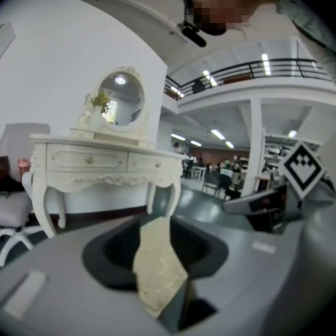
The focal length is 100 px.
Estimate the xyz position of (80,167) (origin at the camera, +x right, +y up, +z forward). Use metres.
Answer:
(-0.375, 0.002, 0.331)

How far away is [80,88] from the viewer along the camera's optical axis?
0.48 meters

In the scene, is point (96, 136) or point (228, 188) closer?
point (96, 136)

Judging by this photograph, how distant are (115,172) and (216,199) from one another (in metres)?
2.36

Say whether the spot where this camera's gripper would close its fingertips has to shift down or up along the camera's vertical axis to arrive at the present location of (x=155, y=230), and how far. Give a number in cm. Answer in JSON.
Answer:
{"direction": "down", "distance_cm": 20.4}

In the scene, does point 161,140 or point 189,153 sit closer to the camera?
point 161,140

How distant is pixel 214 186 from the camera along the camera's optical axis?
2896 mm

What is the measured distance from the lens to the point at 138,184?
1047 millimetres

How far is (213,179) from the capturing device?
274.4 centimetres

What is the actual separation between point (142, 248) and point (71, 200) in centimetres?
81.4

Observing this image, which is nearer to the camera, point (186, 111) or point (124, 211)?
point (124, 211)

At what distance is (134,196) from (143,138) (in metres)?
0.63

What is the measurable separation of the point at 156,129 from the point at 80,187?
93.0 cm

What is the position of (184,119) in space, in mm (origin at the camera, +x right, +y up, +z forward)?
(700, 1990, 3919)

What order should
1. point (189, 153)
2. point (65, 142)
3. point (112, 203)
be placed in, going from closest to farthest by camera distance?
point (65, 142) → point (112, 203) → point (189, 153)

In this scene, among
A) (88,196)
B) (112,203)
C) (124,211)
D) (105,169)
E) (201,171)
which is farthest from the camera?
(201,171)

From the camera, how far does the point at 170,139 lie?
4.99 meters

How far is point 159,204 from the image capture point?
1445mm

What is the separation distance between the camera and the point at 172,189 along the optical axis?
2.734 feet

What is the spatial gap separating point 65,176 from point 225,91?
3.23 metres

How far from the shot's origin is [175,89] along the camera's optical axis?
3.29 m

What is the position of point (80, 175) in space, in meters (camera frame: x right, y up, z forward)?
(-0.380, -0.033, 0.338)

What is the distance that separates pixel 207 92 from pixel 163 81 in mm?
2085

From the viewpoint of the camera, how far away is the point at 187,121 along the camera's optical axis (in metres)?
4.07

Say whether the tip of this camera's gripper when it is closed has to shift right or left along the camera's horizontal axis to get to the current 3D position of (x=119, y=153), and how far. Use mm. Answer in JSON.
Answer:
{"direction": "left", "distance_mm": 238}

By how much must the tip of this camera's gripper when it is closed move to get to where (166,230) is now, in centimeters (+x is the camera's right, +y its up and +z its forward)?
(0.8, -21.0, 27.7)

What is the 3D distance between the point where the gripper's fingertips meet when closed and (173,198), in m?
0.75
